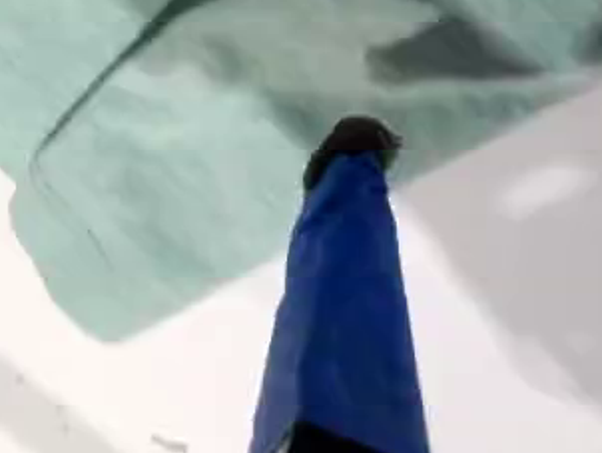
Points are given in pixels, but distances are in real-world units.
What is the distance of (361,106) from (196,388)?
4.14 inches

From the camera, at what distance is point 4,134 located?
0.703 feet

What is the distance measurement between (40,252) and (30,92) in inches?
1.88

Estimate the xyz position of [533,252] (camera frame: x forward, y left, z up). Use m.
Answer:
(0.184, -0.044, -0.005)

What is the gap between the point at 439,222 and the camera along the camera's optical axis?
188 mm

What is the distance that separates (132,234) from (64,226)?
0.017 meters

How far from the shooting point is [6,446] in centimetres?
30.4

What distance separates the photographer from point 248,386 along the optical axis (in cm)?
24.5

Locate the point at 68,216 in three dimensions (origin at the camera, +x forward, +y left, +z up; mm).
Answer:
(224, 53, 2)

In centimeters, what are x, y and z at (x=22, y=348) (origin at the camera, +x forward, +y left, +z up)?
(26.5, 7.5, -3.3)

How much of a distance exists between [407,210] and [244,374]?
0.075 metres

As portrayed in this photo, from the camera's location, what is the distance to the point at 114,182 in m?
0.212

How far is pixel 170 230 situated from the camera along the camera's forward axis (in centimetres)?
21.7

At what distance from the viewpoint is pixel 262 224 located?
0.206m

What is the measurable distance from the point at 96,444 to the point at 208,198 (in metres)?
0.113

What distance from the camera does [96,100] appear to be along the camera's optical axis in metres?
0.198

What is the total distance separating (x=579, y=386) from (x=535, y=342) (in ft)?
0.047

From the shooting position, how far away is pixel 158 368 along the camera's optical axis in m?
0.252
